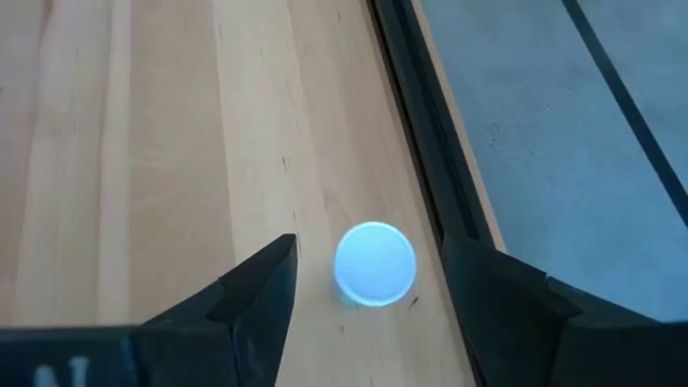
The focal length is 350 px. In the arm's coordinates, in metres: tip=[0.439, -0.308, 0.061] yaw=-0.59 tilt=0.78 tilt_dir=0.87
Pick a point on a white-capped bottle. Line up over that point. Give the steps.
White-capped bottle: at (374, 263)
Where the gripper would land: (375, 253)
Gap right in the image ≈ 0.000 m
Gap up in the image ≈ -0.004 m
Image right, in the arm's axes = (cos(yaw), sin(yaw)) = (cos(-0.59), sin(-0.59)) = (0.831, -0.556)
Image up, in the arm's axes = (-sin(yaw), cos(yaw)) = (0.556, 0.831)
Move = gap right × image right + gap up × image up = 0.000 × (0.831, -0.556) + (-0.004) × (0.556, 0.831) = (-0.002, -0.003) m
Target = tip + move = (0.439, -0.308) + (-0.002, -0.003) = (0.437, -0.311) m
Distance to move = √((-0.002)² + (-0.003)²) = 0.004 m
Lined up already (within 0.02 m)? 0.004 < 0.02, so yes
